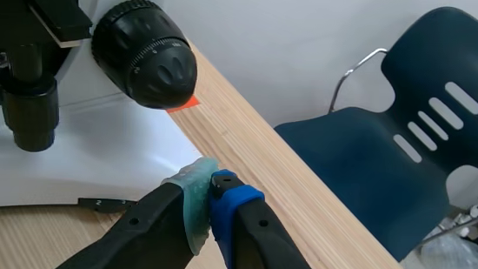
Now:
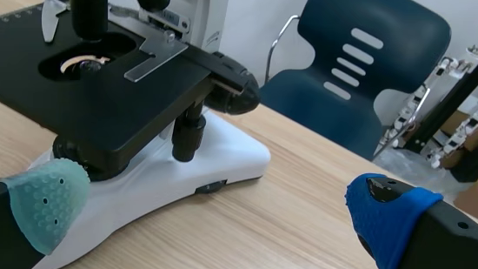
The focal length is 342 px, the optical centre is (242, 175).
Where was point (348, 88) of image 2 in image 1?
[421, 149]
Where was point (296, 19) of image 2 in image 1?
[383, 53]
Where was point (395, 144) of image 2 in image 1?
[464, 233]
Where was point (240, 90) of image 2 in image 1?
[61, 38]
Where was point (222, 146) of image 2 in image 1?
[139, 152]
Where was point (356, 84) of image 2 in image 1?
[433, 147]
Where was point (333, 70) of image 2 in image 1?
[410, 124]
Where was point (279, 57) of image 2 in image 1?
[353, 91]
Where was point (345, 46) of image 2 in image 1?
[432, 100]
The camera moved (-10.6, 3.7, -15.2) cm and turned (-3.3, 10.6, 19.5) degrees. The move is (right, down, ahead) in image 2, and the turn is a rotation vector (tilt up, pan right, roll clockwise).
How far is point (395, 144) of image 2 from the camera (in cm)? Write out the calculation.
Match in image 1: (464, 233)
Lens distortion: small
Without the rotation = (464, 233) rotated by (3.3, -10.6, -19.5) degrees = (386, 149)
Disparity in x = 386 - 395 = -9 px, too small to triangulate
Depth ≈ 180.5 cm
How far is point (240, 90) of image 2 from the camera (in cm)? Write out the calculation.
Match in image 1: (61, 38)
Lens distortion: small
Without the rotation = (61, 38) rotated by (3.3, -10.6, -19.5) degrees = (-82, 86)
Disparity in x = -82 - 240 = -322 px
Pixels from centre = -82 - 242 = -324 px
Depth = (focal length * move right - pixels from centre * move ahead) / disparity = (342 * (-10.6) - (-324) * (-15.2)) / (-322) = (-3625.2 - 4924.8) / (-322) = -8550 / (-322) = 26.6 cm
